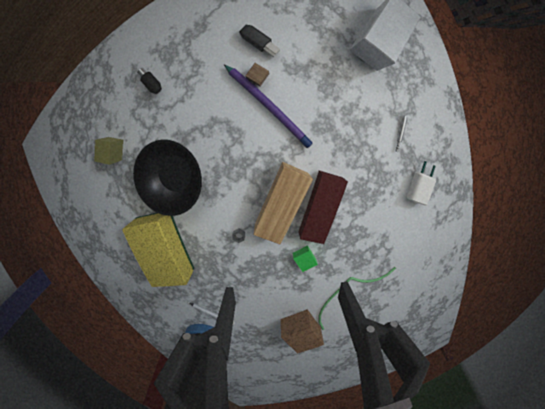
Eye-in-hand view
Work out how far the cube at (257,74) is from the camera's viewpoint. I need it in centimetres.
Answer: 20.8 centimeters
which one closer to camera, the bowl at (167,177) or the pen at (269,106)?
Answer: the pen
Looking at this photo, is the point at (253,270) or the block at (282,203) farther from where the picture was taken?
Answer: the point at (253,270)
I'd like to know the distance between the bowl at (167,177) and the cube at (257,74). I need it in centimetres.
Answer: 16.7 centimeters
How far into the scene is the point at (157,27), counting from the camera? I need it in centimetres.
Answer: 19.3 centimeters
